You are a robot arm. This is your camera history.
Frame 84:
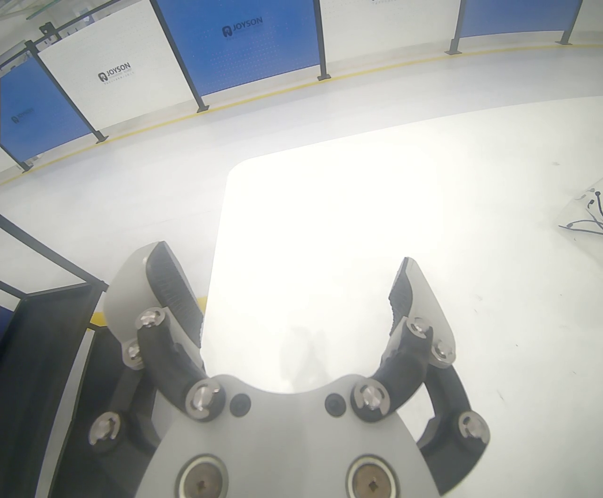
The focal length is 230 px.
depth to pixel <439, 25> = 7 ft
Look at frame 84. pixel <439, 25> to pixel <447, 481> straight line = 12 ft
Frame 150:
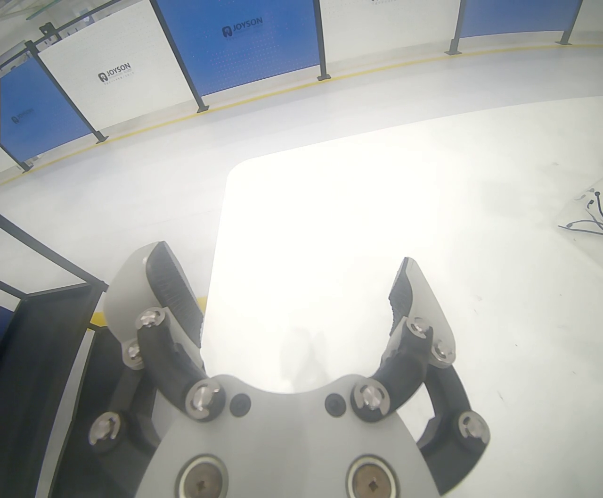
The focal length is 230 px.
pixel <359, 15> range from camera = 7 ft
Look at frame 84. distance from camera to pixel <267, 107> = 8 ft
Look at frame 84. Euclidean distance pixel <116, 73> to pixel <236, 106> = 5 ft
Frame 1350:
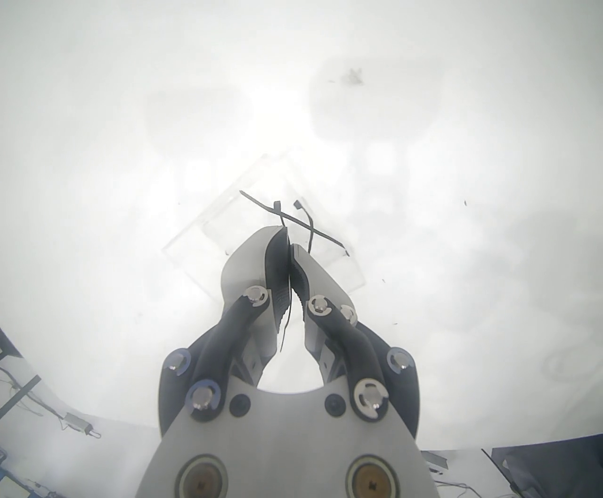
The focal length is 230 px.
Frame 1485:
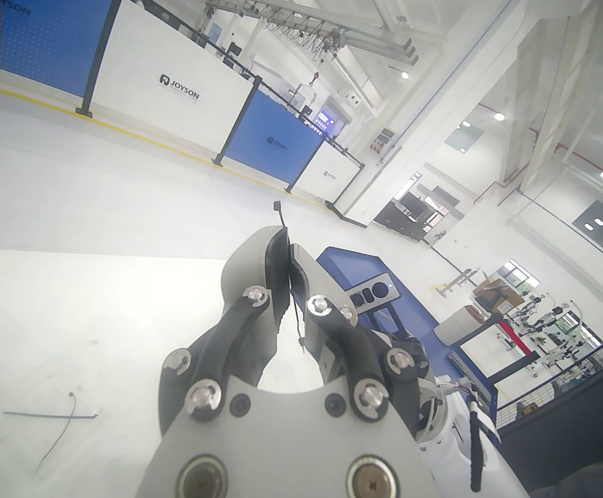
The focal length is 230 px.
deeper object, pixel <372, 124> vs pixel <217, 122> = Pixel <372, 124>
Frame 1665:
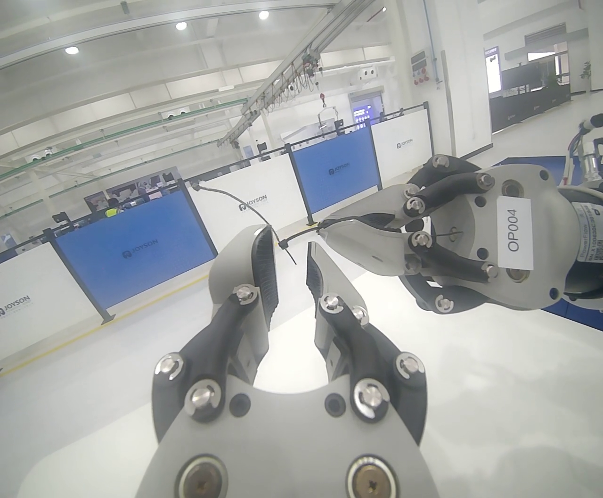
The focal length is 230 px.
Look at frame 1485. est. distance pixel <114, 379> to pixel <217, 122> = 10 ft
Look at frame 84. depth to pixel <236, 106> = 8 ft
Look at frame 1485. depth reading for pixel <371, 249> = 15 ft
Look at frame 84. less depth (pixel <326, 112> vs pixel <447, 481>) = Pixel <447, 481>
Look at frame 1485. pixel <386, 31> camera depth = 12 ft
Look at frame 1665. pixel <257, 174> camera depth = 10 ft
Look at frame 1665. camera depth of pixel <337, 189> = 12 ft
